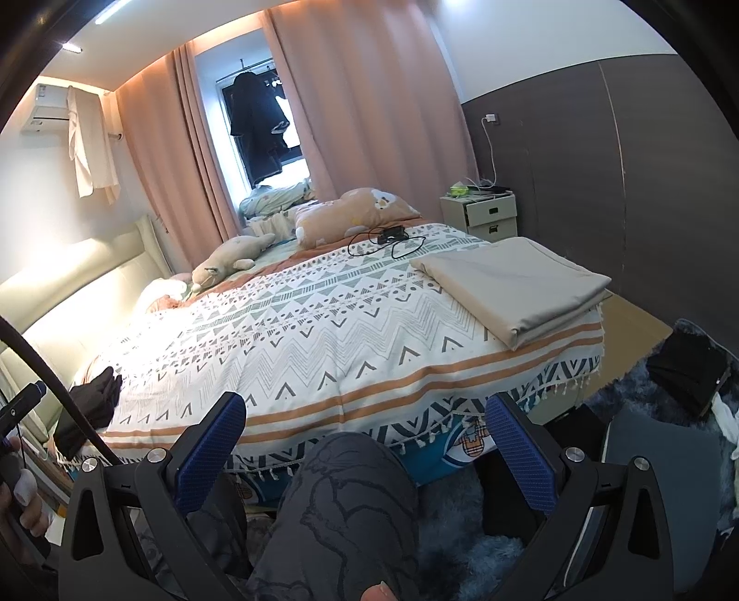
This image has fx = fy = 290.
how far past the surface at (502,511) is the surface at (122,303), depth-wise
Answer in a sentence. -> That's about 0.7 m.
The surface at (202,109) is how far from the camera? Tell me briefly. -> Approximately 1.4 m.
Let me know the depth of the surface at (401,441). Answer in a sentence. -> The depth is 0.5 m.
Compare the depth of the surface at (380,142) and the surface at (562,171); which is closer to the camera? Answer in a sentence. -> That's the surface at (562,171).
Determine whether the surface at (451,202) is located at a distance greater than 1.3 m from the camera. Reply YES or NO. -> YES.
